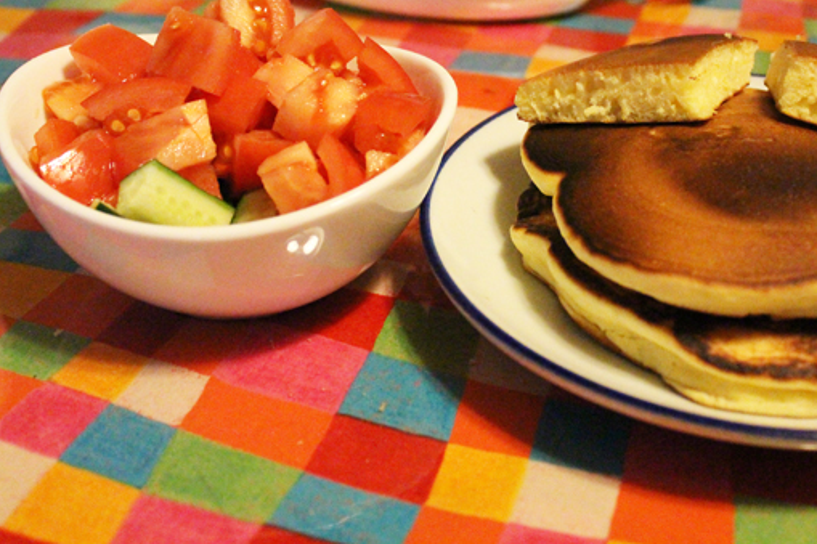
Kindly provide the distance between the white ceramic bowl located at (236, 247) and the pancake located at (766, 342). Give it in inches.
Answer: They're about 5.4 in apart.
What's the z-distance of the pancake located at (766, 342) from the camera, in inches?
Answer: That's 12.2 in.
